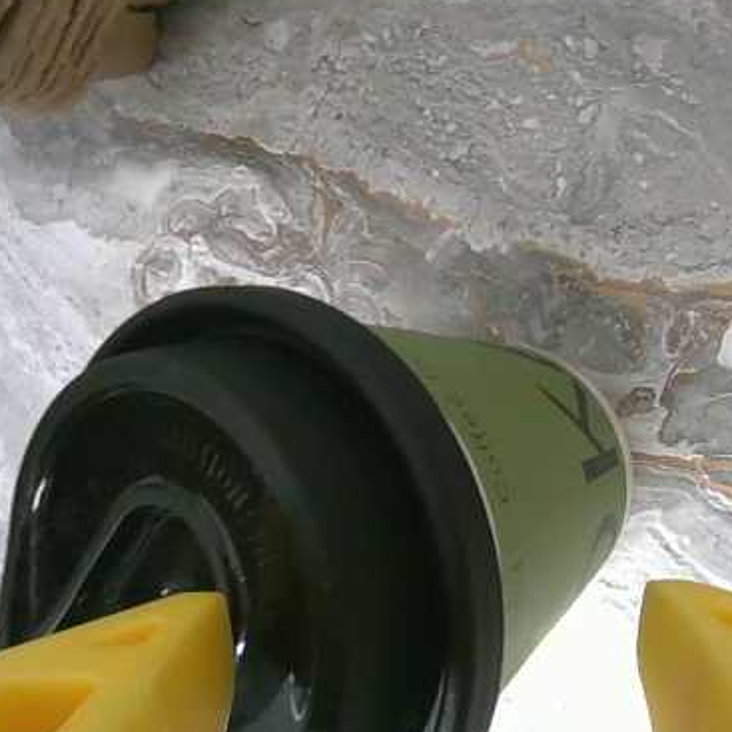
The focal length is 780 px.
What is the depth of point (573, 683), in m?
0.204
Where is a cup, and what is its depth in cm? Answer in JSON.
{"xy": [397, 501], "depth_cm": 9.9}
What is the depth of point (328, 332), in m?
0.107
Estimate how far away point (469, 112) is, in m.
0.218
